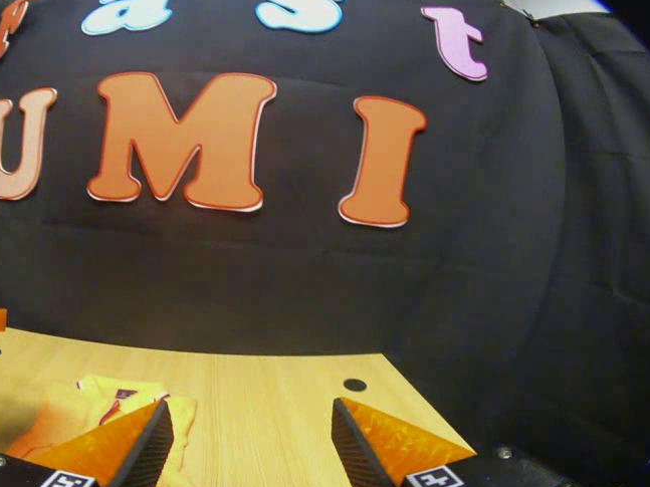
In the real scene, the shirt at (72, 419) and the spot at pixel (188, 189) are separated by 50.5 centimeters, point to point.
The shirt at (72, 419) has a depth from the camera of 30.2 centimeters.
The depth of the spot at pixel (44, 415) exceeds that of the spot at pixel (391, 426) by 16.6 centimeters.
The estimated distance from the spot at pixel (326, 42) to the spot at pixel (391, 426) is 71.4 centimeters.
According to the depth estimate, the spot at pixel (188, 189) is 56.2 centimeters from the camera.
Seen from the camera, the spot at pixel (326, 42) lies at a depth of 55.9 centimeters.
